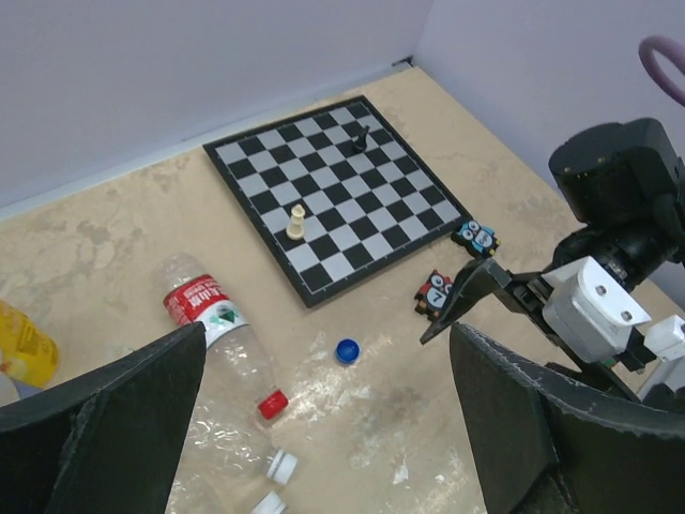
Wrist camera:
1. Not the pixel distance, the real one: how far is the spot at pixel [145, 177] from the spot at pixel [536, 166], in meters?
0.701 metres
2. Not the pixel distance, the real one: how far is the spot at pixel [35, 238] from the spot at pixel [238, 474], in meters?
0.406 metres
3. Not the pixel distance, the real one: how far is the spot at pixel [246, 493] from the spot at pixel [300, 296], in meters?
0.234 metres
4. Distance from camera to the spot at pixel [145, 177]: does it exceed 1 metre?
no
5. How far does the spot at pixel [35, 238] lie from the point of view of this shot, in meters?
0.543 metres
6. The spot at pixel [536, 166] is how far from the camera, in meters?
0.811 metres
